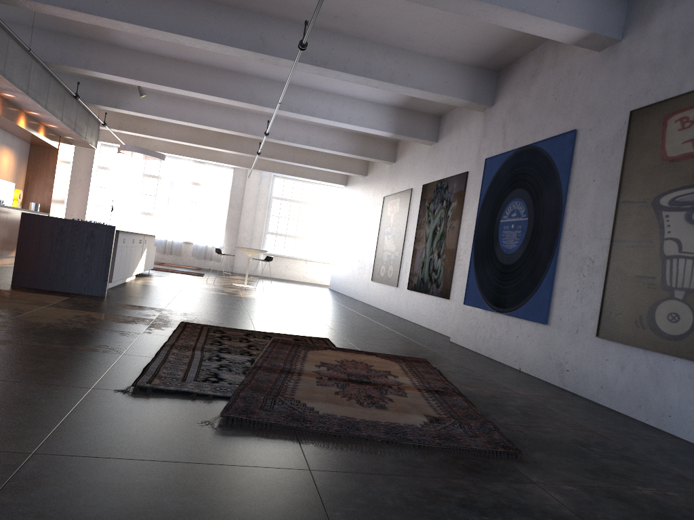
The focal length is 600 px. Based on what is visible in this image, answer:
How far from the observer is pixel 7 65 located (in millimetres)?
8138

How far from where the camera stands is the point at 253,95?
10630 mm

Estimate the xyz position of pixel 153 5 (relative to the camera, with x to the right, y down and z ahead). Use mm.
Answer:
(-2737, -3348, 7489)

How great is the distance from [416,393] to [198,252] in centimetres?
1808

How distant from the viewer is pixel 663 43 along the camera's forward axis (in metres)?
5.26

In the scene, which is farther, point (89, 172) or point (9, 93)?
point (89, 172)

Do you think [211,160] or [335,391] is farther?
[211,160]

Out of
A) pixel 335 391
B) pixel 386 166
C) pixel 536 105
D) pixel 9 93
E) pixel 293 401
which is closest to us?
pixel 293 401

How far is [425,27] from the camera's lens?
746 centimetres

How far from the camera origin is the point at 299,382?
4.27 meters

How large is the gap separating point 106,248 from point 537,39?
242 inches

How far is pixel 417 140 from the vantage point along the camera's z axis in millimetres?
11564

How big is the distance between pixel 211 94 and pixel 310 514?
9560 mm

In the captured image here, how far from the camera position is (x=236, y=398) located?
3530 millimetres

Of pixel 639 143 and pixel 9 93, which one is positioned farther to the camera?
pixel 9 93

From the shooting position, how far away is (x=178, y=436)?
2.81 meters

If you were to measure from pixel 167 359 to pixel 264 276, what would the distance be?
18.0 meters

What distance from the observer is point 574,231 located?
6.18 meters

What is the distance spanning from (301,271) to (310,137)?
936 cm

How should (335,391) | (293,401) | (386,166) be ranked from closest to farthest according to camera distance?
(293,401) → (335,391) → (386,166)

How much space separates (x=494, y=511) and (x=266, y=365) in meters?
2.58

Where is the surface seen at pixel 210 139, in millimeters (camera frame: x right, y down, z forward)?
(-4338, -3567, 16046)

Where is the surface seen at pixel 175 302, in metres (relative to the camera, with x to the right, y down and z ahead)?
(-2.81, 0.43, 8.59)
